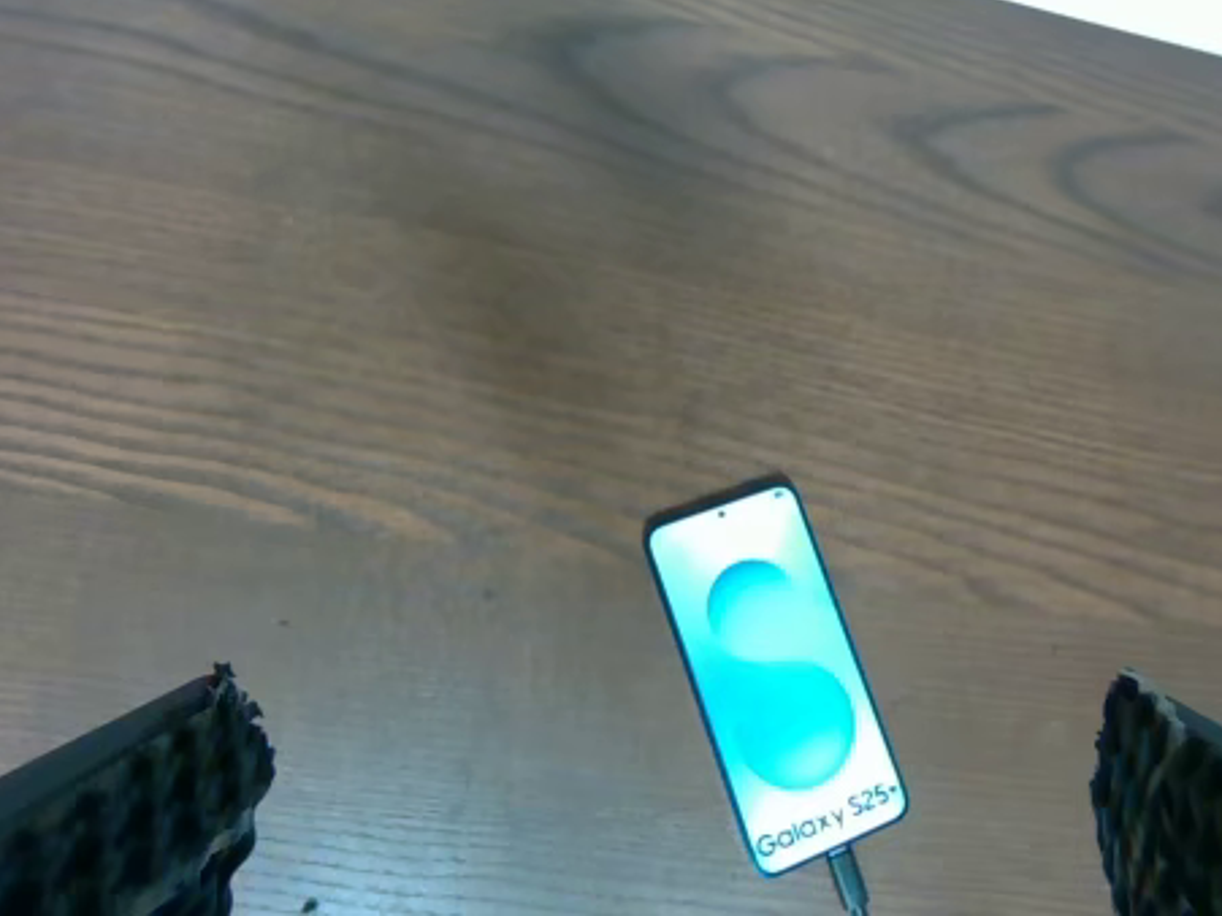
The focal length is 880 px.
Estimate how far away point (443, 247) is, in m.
0.412
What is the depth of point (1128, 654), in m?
0.439
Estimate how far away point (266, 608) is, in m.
0.362
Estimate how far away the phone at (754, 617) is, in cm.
38.6
